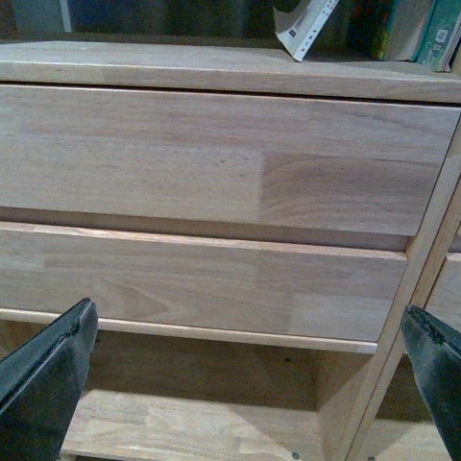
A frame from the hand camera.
Is the gripper currently to the right of the teal book at column 429, row 24, so that it must move left?
No.
What's the remaining forward stroke to the teal book at column 429, row 24?
0.357 m.
